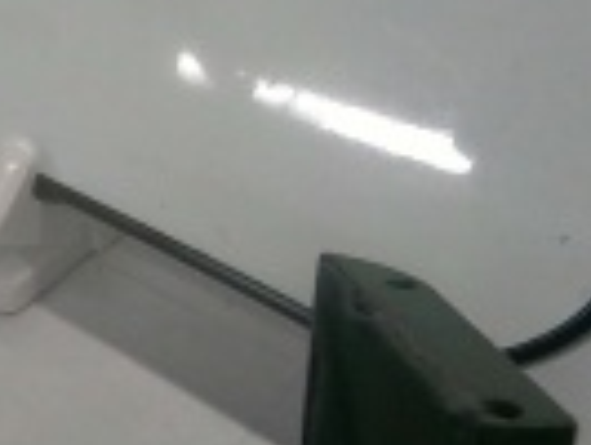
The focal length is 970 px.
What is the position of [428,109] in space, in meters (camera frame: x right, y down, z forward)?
(0.021, -0.019, 0.171)

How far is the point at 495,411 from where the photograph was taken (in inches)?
3.14

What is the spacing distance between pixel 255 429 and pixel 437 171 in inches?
2.35

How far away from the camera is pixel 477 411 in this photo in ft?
0.254

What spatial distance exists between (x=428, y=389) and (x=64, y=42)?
0.142 m

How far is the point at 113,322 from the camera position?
0.208 metres

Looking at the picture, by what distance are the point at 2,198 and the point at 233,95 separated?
0.051 metres

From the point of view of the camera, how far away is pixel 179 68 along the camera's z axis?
7.47 inches

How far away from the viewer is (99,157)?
0.631ft

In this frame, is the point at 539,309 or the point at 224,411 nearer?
the point at 539,309

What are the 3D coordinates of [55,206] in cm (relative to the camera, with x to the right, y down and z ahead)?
(-5.1, -0.4, 20.4)

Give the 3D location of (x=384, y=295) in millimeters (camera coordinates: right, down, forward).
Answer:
(8, 7, 98)

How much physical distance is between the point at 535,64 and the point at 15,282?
4.40 inches

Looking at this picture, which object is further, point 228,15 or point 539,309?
point 228,15

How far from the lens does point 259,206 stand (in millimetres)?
179

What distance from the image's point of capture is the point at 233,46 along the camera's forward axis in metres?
0.186

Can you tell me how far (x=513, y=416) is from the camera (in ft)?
0.260

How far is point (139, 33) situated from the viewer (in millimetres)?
194

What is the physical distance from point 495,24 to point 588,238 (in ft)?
0.124
